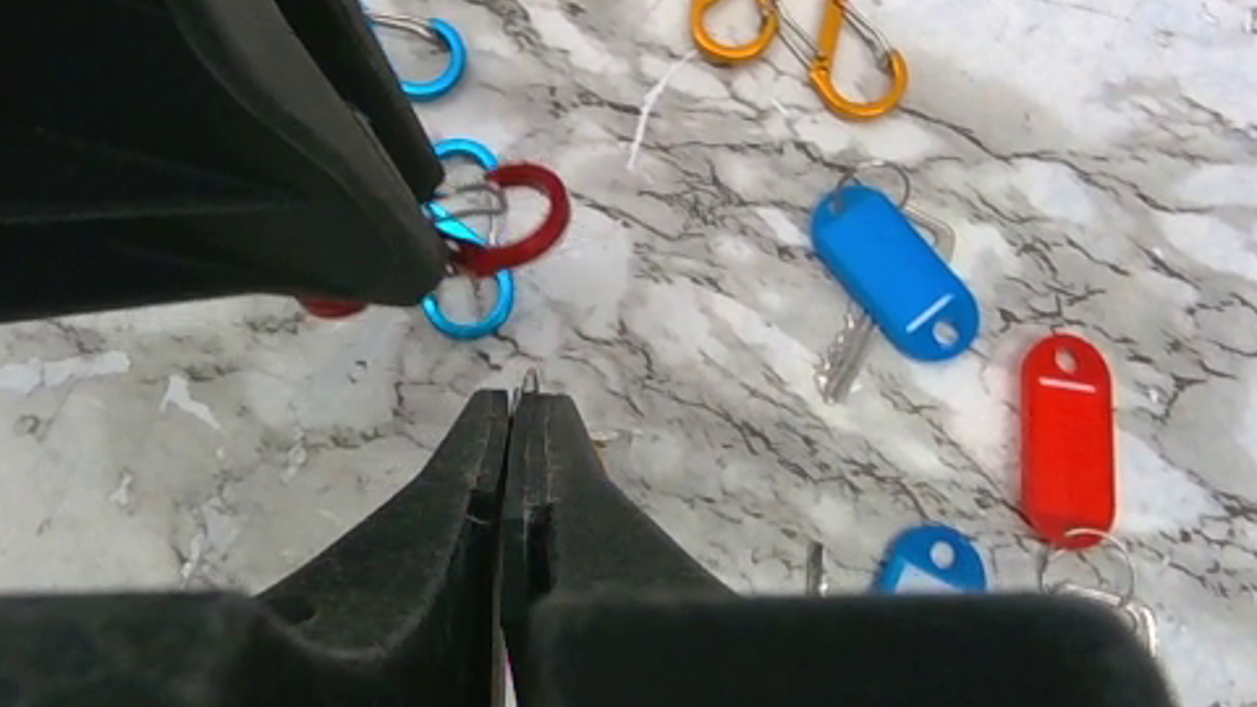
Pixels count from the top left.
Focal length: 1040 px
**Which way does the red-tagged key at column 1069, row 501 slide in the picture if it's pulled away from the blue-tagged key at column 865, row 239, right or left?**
right

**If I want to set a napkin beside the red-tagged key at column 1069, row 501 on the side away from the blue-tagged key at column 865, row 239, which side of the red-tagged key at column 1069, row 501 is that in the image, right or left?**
right

